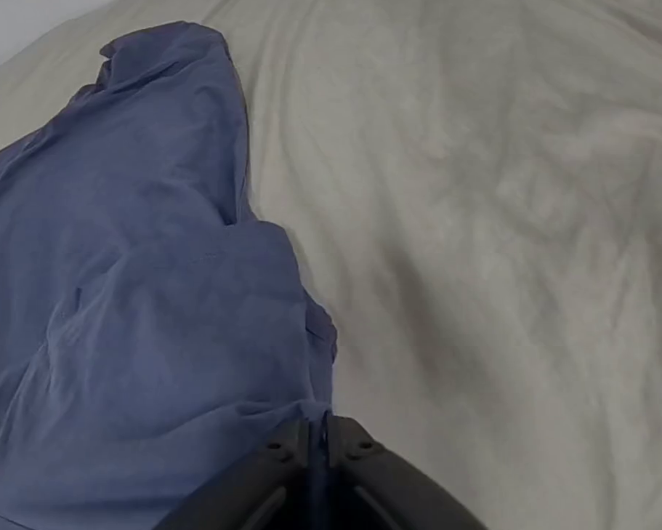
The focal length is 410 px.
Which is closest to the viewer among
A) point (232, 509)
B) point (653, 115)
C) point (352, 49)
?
point (232, 509)

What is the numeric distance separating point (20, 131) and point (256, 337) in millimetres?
500

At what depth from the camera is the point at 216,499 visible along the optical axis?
0.073 m

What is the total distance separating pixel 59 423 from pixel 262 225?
0.577 feet

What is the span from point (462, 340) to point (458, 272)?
41mm

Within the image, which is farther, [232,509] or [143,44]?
[143,44]

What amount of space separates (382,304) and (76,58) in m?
0.661

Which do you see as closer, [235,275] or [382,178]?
[235,275]

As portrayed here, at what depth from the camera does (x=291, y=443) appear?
0.095 meters

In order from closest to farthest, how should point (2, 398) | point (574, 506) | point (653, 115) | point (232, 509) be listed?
1. point (232, 509)
2. point (574, 506)
3. point (2, 398)
4. point (653, 115)

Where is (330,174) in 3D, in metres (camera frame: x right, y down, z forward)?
(0.000, -0.063, 0.282)

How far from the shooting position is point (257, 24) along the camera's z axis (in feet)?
1.392

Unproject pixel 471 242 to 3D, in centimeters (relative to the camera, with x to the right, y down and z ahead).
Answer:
(8.3, -1.3, 23.6)

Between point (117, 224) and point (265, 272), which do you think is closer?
point (265, 272)

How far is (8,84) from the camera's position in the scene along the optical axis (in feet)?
1.971

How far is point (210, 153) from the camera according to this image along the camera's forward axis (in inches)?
11.81

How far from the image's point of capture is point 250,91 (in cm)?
35.0

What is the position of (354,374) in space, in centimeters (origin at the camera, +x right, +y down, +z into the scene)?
(1.3, 5.7, 21.0)

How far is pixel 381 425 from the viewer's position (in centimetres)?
19.5

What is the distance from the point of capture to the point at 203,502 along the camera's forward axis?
7.2 centimetres

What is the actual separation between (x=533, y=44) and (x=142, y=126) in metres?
0.363

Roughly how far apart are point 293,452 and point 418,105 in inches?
11.04

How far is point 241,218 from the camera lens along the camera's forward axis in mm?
266
